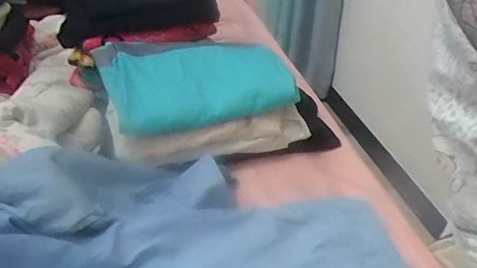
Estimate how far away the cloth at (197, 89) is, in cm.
70.1
